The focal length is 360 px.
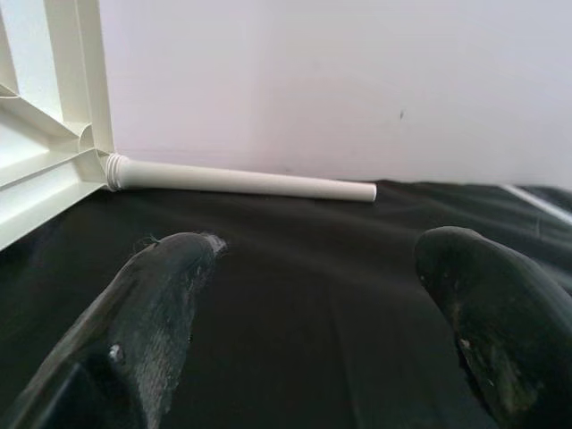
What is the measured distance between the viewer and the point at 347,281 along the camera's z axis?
1.061ft

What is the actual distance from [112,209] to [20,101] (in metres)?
0.15

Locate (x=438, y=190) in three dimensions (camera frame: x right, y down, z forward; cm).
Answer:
(26.0, -3.2, 61.6)

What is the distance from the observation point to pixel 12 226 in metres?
0.32

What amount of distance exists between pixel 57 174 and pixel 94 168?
2.68 inches

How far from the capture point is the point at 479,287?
0.242 ft

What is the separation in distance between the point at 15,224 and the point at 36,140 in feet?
0.27

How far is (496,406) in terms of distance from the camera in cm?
6.8

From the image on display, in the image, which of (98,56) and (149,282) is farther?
(98,56)

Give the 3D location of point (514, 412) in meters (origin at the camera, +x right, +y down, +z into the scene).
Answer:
(0.041, 0.036, 0.064)

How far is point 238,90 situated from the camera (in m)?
0.58

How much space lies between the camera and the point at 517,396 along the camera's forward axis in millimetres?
63

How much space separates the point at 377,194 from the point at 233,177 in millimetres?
232

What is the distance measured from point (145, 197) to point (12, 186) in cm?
15.5

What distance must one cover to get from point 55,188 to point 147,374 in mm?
386

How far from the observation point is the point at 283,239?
0.39 m

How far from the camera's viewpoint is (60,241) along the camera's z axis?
0.34 meters

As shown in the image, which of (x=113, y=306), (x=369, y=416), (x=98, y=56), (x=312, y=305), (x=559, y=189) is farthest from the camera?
(x=559, y=189)

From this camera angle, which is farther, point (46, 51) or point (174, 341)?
point (46, 51)

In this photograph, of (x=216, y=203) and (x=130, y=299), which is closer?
(x=130, y=299)

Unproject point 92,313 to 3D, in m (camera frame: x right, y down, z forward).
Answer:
(-0.033, 0.018, 0.061)

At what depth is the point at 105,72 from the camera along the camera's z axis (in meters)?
0.43

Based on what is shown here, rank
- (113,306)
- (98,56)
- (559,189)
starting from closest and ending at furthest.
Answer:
(113,306), (98,56), (559,189)
